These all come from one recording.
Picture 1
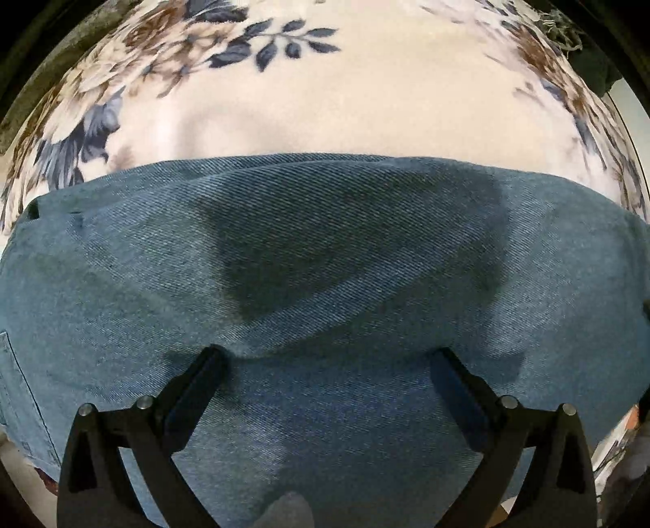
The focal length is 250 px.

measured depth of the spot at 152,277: 3.5 inches.
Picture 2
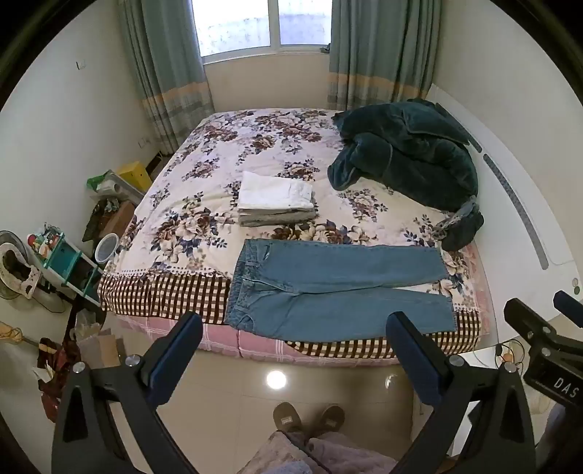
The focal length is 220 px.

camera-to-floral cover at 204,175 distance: 44.5 inches.
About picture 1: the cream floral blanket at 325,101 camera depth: 3.3 inches.
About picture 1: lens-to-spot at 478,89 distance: 3.4 inches.
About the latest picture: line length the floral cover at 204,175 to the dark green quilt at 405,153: 41.9 inches.
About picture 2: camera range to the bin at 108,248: 48.5 inches.
